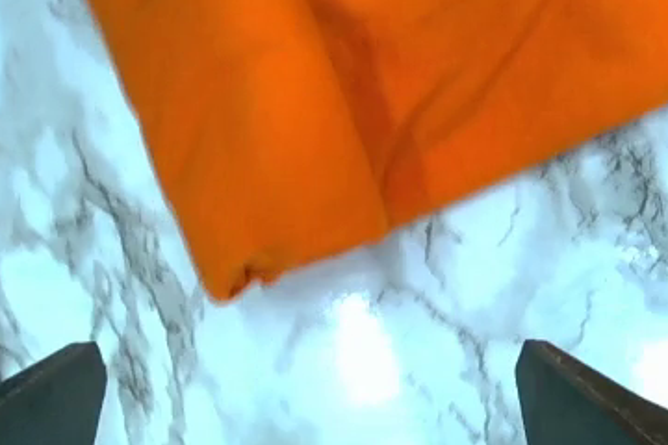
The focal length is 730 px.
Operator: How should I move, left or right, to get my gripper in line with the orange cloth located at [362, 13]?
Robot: Confirmed: right.
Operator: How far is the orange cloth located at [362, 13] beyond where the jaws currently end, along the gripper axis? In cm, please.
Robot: Around 14.1 cm to go.
